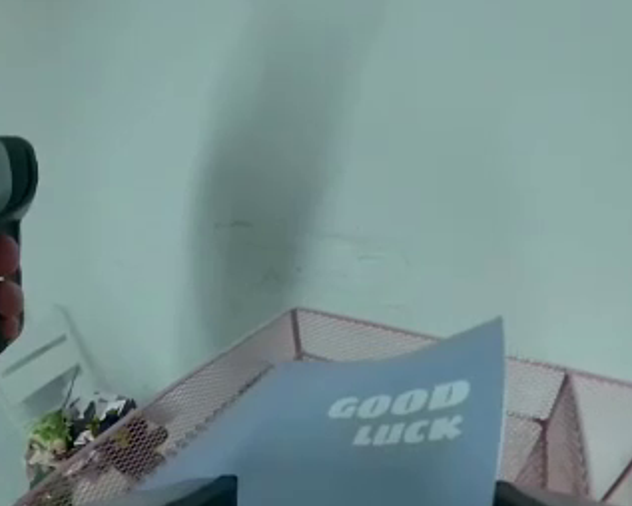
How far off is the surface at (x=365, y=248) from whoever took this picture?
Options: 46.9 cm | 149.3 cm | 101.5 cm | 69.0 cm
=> 46.9 cm
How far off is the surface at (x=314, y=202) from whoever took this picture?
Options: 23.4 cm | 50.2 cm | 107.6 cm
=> 50.2 cm
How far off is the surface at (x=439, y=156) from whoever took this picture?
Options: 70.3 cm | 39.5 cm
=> 39.5 cm
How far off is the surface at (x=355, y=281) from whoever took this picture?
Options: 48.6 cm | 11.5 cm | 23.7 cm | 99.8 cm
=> 48.6 cm
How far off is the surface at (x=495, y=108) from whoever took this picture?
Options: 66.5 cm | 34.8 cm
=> 34.8 cm
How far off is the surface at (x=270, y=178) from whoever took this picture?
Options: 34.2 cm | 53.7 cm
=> 53.7 cm
